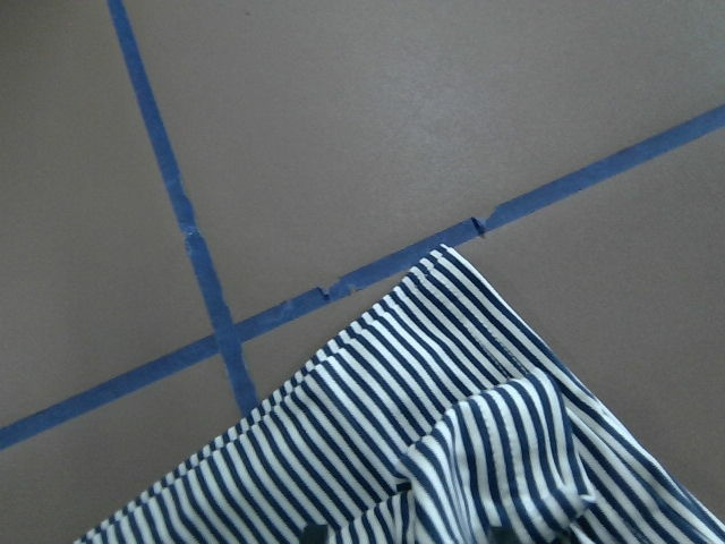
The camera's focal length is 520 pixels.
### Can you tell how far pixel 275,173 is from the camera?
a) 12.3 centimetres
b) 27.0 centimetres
b)

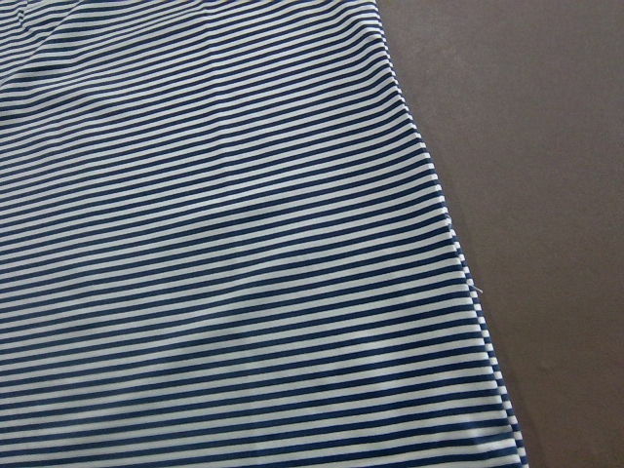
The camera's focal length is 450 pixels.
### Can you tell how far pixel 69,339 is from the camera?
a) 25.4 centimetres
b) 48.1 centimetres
a)

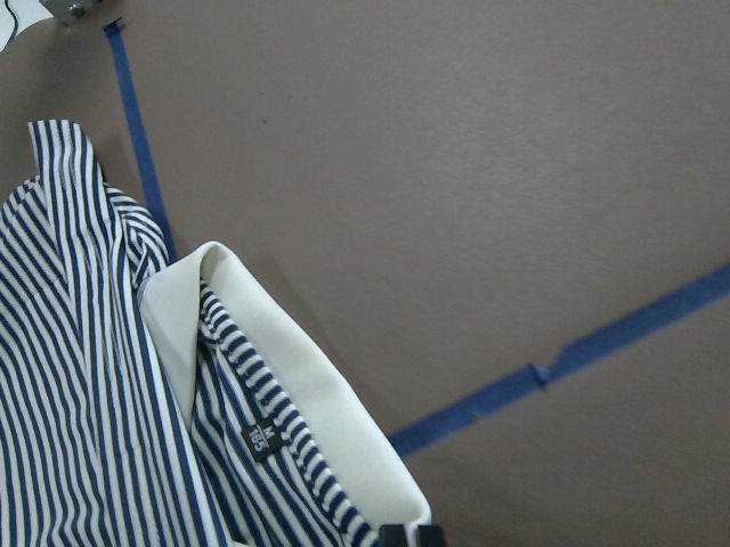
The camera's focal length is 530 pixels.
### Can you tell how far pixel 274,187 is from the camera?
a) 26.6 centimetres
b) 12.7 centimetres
a)

